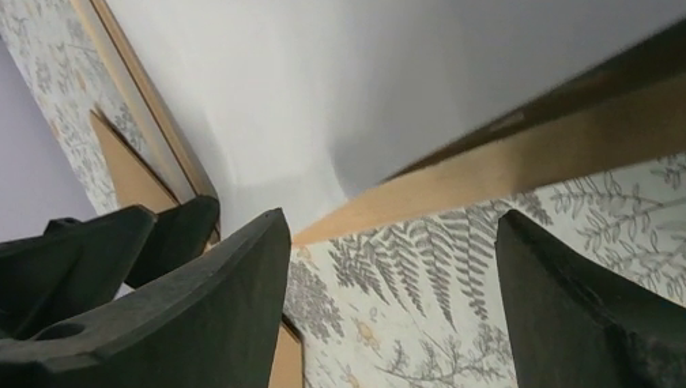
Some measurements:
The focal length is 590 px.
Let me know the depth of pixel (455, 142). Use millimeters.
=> about 186 mm
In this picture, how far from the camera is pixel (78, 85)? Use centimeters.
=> about 56 cm
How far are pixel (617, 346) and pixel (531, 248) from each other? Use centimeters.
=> about 4 cm
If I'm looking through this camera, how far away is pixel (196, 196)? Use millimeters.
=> about 385 mm
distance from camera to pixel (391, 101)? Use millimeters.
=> about 206 mm
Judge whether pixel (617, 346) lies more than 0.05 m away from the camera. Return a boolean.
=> true
